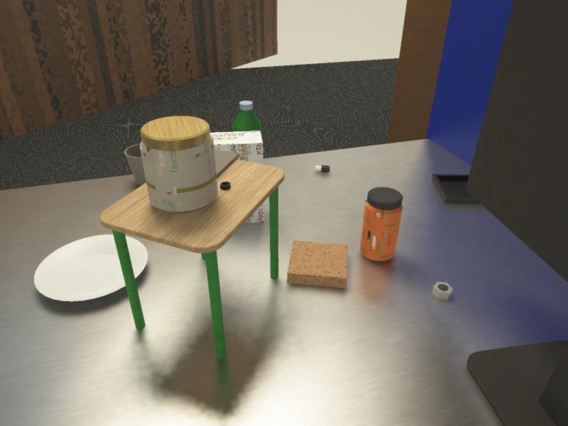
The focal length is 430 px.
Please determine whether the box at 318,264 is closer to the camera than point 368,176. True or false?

True

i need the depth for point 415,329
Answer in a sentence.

Point 415,329 has a depth from the camera of 62.4 cm.

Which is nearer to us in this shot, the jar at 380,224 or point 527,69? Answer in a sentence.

Of the jar at 380,224 and point 527,69, the camera is closer to point 527,69.

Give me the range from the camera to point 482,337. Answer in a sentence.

The range from the camera to point 482,337 is 61.1 cm.

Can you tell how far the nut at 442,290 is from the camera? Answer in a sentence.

The range from the camera to the nut at 442,290 is 67.4 cm.

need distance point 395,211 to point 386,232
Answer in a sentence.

A straight line from point 395,211 to point 386,232 would be 3.9 cm long.

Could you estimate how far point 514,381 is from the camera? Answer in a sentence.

Point 514,381 sits 53.7 cm from the camera.

